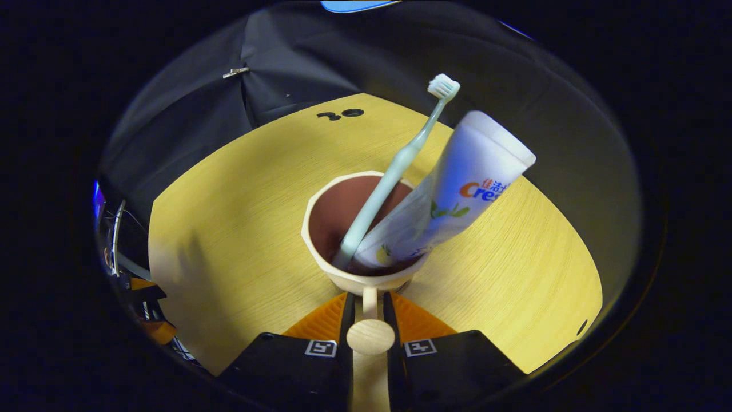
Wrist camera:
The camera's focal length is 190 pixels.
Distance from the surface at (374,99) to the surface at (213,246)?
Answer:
57.1 centimeters
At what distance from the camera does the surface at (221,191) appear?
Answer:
26.5 centimeters
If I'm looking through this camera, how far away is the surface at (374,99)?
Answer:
46.2 centimeters
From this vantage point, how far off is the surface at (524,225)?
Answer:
19.8 centimeters
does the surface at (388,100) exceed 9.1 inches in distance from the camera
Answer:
yes
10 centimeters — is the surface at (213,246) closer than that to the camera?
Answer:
no
